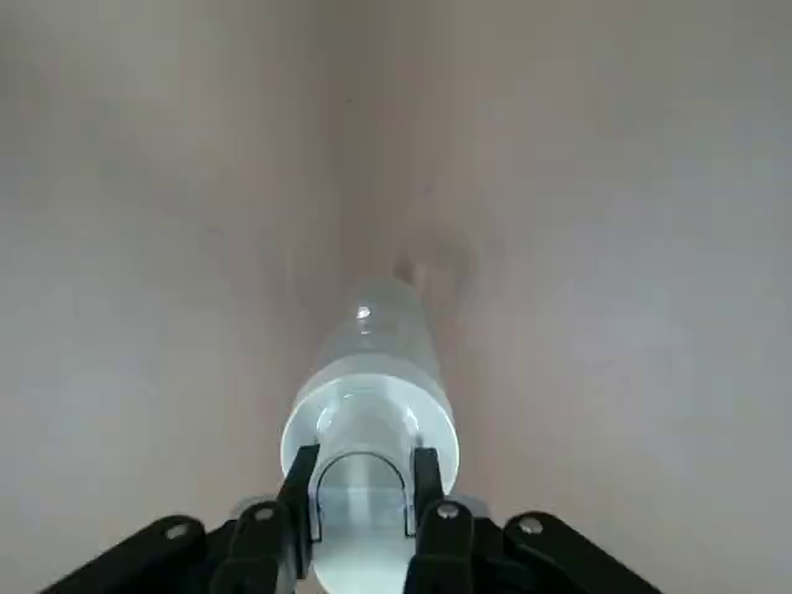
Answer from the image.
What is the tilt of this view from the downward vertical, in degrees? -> about 9°
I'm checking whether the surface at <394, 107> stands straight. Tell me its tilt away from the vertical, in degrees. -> about 90°
